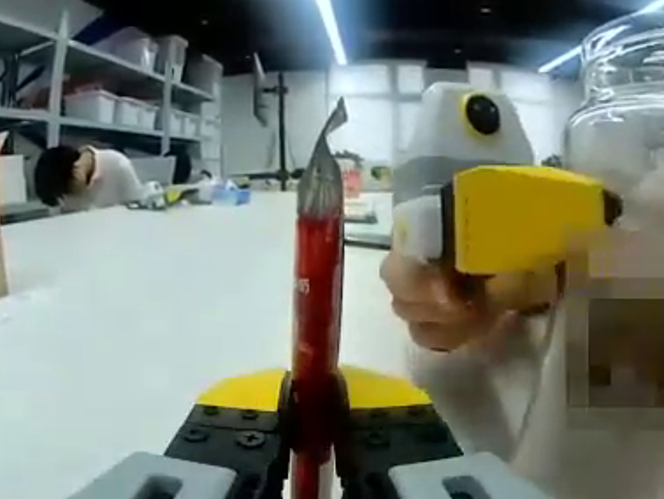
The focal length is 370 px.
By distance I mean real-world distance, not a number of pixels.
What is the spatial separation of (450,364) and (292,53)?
201.86 inches

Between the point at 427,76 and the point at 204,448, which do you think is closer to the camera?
the point at 204,448

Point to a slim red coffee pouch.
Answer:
[317, 283]

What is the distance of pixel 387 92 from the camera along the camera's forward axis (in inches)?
188.16

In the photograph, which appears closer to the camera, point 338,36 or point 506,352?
point 506,352

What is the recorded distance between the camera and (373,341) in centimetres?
27.1

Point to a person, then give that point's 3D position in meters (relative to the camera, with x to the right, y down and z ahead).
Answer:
[88, 178], at (-1.109, -0.287, 1.403)

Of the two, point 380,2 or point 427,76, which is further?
point 427,76

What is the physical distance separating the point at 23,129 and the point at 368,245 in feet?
9.063

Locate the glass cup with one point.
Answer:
[627, 99]

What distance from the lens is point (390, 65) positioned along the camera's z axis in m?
4.720

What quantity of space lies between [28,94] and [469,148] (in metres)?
3.084

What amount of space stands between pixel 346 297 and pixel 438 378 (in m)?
0.165

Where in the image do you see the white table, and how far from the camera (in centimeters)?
[109,336], 24.9 centimeters

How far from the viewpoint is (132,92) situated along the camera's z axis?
121.31 inches

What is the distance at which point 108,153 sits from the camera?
148.3 cm

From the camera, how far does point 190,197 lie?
1238 millimetres

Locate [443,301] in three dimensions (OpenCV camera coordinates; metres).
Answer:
(0.055, 0.027, 0.179)

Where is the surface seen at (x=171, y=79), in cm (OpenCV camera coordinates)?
(-155.2, -158.1, 303.9)

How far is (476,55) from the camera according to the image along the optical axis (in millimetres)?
4342

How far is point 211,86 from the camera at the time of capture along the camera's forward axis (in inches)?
166.02
